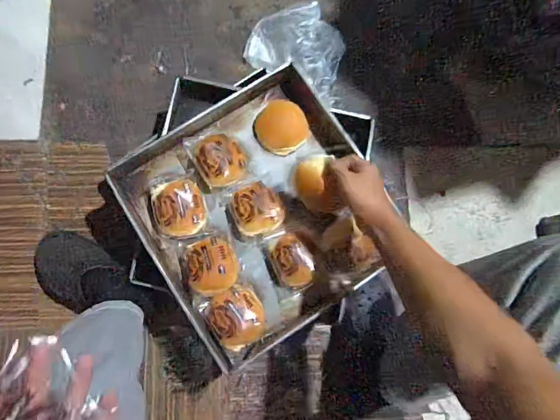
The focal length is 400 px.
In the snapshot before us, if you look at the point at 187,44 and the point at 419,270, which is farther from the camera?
the point at 187,44

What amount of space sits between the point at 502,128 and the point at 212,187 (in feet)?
2.21

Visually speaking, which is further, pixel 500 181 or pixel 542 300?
pixel 500 181

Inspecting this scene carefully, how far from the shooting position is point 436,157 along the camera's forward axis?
3.164ft

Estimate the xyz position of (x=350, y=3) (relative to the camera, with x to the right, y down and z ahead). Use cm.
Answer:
(16.9, -50.2, 99.7)

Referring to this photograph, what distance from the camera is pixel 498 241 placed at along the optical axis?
3.121 feet

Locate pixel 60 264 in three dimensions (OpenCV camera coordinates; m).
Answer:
(-0.474, 0.119, 0.849)

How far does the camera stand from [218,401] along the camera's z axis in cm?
84.4

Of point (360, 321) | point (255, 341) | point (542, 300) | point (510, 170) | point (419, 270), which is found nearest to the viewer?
point (542, 300)

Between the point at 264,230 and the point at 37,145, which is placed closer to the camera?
the point at 264,230

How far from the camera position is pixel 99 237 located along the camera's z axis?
88.4 centimetres

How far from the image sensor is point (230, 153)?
750 mm

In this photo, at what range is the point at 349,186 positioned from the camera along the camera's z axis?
0.61m

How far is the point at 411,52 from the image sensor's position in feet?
3.12

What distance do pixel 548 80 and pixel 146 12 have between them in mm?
923

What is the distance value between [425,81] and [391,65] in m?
0.09

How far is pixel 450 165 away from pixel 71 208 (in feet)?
2.84

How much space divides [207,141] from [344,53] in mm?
432

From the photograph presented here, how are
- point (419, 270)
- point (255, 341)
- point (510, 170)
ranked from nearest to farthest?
point (419, 270)
point (255, 341)
point (510, 170)

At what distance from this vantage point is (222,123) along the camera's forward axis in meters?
0.80

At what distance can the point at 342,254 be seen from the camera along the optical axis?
77.1 cm

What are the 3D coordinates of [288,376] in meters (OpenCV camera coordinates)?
(0.016, 0.352, 0.857)

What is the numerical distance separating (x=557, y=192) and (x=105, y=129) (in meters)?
1.06
